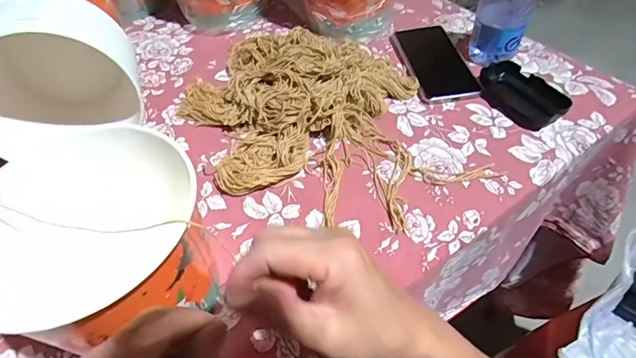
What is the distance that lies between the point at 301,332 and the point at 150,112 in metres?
0.43

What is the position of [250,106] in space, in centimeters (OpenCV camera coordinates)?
(-8.2, -8.9, 49.3)

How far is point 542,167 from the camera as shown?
444 millimetres

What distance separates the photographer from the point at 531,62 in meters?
0.57

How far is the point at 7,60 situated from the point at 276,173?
353mm

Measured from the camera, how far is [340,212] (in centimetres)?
42.2

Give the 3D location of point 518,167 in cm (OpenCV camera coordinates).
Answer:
(22.1, -1.2, 44.5)

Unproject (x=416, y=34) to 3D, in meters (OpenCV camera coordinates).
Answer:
(0.159, -0.234, 0.654)

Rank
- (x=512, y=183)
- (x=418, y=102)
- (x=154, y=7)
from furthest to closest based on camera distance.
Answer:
(x=154, y=7) > (x=418, y=102) > (x=512, y=183)

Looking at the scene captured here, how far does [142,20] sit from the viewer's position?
0.72m

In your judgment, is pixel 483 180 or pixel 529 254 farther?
pixel 529 254

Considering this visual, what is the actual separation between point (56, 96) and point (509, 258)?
0.65 m

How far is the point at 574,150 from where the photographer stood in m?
0.46

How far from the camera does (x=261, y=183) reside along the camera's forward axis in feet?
1.43

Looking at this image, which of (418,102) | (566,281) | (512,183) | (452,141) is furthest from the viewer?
(566,281)

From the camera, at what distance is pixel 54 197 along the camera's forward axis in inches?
11.95

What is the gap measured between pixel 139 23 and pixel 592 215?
0.82m

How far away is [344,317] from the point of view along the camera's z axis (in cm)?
22.1

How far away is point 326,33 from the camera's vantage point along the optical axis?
0.64 metres

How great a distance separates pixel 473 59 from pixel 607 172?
255 millimetres

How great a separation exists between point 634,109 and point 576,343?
0.999 ft

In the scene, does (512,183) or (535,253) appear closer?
(512,183)
